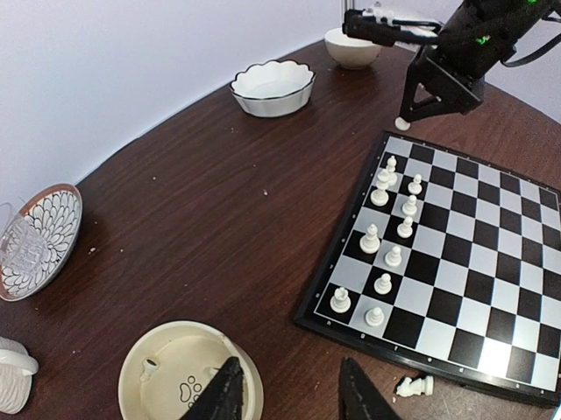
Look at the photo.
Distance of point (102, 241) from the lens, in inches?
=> 13.8
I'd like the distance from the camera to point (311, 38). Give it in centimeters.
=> 65.6
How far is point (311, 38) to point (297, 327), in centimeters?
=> 68.6
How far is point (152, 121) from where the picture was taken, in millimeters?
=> 510
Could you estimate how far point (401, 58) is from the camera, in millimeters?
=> 550
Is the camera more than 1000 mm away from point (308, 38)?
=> no
